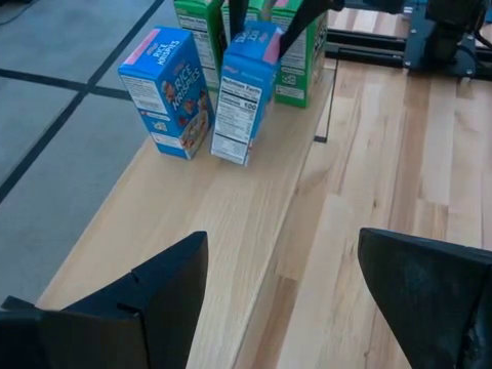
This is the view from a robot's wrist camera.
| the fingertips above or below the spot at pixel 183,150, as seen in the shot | Below. |
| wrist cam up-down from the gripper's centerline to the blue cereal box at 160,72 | 0.051 metres up. |
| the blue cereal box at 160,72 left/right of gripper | Left. |
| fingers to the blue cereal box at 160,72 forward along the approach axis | 0.214 metres. |
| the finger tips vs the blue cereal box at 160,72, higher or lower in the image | Lower. |
